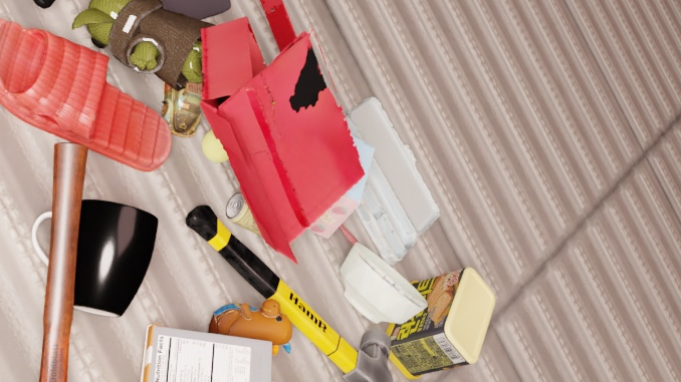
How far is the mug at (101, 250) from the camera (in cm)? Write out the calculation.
Opposite edges: (30, 236), (156, 236)
True span: about 12.2 cm
Span in the image = 156 - 30 = 126 px
Focal length: about 920 px
Distance from the camera = focal length * true span / span in the image = 920 * 12.2 / 126 = 89.1 cm
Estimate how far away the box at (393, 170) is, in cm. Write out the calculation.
Opposite edges: (348, 112), (414, 245)
True span: about 20.6 cm
Span in the image = sqrt((414 - 348)^2 + (245 - 112)^2) = 148 px
Distance from the camera = focal length * true span / span in the image = 920 * 20.6 / 148 = 128.1 cm
